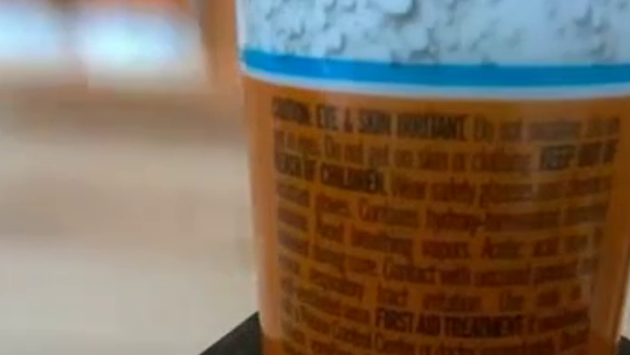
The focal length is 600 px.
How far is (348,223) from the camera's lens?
0.062m

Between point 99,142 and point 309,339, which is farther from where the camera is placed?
point 99,142

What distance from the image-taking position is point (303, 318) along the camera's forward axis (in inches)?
2.69

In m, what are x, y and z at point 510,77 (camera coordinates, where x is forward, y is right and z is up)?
(0.055, 0.018, 0.009)

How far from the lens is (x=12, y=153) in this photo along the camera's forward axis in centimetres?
27.8

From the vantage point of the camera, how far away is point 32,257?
277mm

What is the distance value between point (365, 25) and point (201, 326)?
24.0 cm

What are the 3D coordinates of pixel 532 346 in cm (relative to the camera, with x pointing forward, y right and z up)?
(6.1, 2.3, -1.8)

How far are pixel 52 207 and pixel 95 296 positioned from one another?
45 mm

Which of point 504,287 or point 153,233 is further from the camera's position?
point 153,233

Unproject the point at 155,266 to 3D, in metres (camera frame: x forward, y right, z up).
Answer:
(0.276, -0.072, -0.041)

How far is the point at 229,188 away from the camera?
0.906ft

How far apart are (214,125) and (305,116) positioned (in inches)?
8.61

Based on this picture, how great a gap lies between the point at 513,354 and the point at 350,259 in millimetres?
20

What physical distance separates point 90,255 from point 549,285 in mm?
252

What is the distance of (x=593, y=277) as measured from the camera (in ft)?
0.204

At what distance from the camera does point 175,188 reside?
27.7 cm

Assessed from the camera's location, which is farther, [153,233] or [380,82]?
[153,233]

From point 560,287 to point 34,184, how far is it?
26.5 centimetres

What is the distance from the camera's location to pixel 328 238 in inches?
2.50

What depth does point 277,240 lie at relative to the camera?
7.0cm
